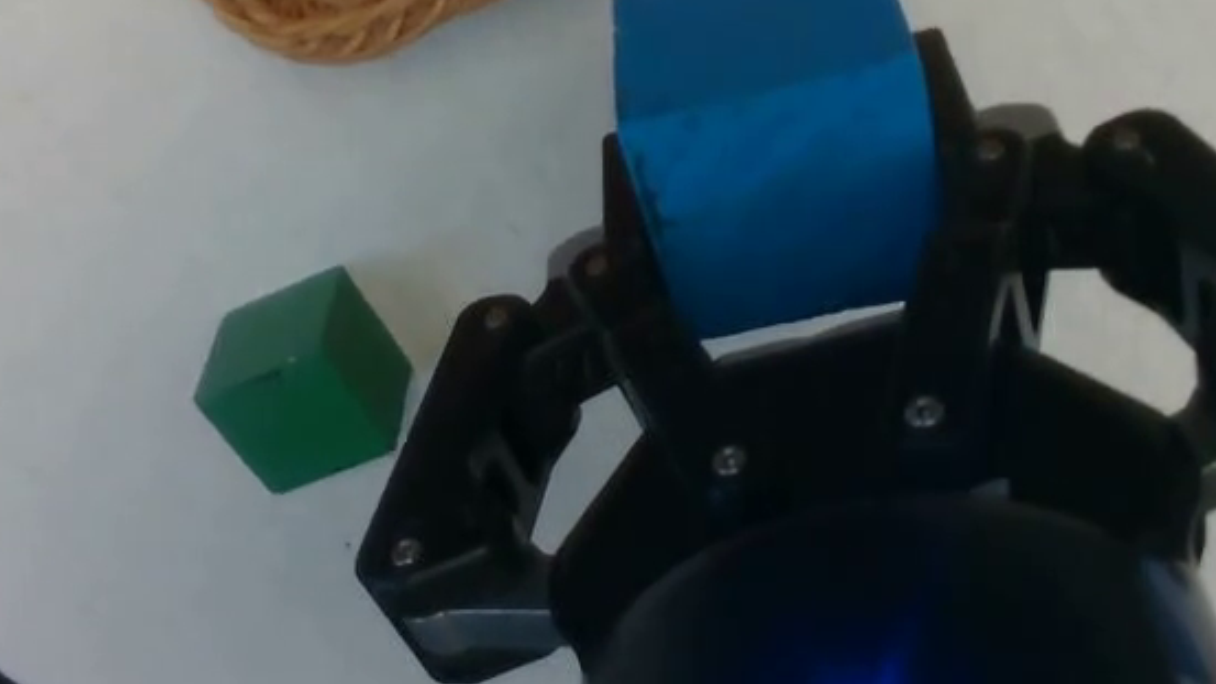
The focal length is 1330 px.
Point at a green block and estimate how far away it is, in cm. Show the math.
Location: (304, 383)
Endpoints: (211, 422), (396, 345)
Size in the image = sqrt((396 - 211)^2 + (422 - 345)^2) = 200 px
Real size: about 7.1 cm
Depth = focal length * real size / size in the image = 1330 * 7.1 / 200 = 47.2 cm
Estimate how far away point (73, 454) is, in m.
0.524
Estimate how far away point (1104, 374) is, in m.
0.491
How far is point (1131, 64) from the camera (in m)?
0.421
